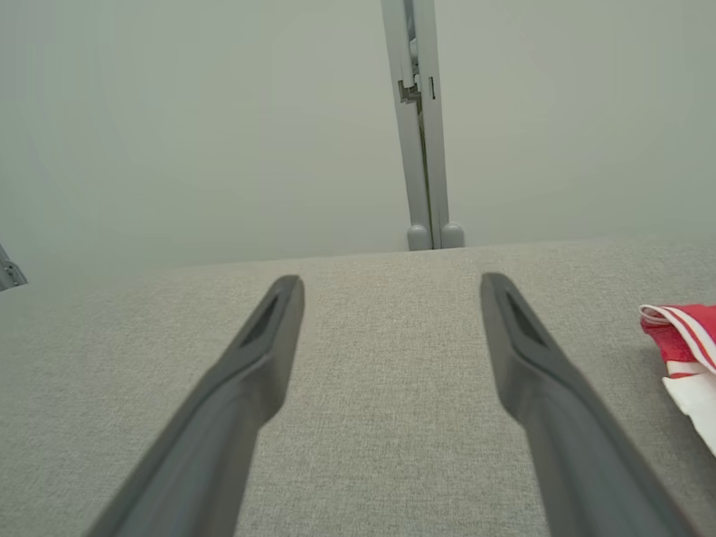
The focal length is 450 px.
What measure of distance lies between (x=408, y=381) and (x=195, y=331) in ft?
0.698

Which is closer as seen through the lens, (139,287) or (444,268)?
(444,268)

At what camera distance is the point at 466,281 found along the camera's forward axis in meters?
0.419

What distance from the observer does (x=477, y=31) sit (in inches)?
25.81

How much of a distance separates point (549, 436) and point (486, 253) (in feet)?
1.368

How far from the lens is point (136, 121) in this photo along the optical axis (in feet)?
2.747

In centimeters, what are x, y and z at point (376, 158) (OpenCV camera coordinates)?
(3.3, -19.7, 79.3)

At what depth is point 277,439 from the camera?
11.56 inches

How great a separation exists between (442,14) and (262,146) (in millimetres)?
380

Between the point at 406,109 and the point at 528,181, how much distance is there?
0.243 metres

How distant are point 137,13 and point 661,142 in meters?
0.884

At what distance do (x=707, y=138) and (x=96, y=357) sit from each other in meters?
0.869

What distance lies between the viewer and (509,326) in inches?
3.46

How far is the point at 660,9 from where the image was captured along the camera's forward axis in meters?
0.589

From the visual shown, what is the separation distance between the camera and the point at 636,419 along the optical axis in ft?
0.854

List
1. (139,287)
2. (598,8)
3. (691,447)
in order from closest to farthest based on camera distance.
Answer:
(691,447) → (139,287) → (598,8)

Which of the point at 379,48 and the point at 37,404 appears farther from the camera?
the point at 379,48

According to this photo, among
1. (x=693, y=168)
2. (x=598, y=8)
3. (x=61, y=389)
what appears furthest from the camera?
(x=693, y=168)

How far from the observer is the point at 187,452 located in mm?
67

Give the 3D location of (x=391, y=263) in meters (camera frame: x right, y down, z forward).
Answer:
(0.037, -0.005, 0.485)

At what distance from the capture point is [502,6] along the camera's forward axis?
0.631 metres

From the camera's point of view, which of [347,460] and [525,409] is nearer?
[525,409]

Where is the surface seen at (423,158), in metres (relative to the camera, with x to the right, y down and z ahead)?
(0.116, -0.195, 0.782)
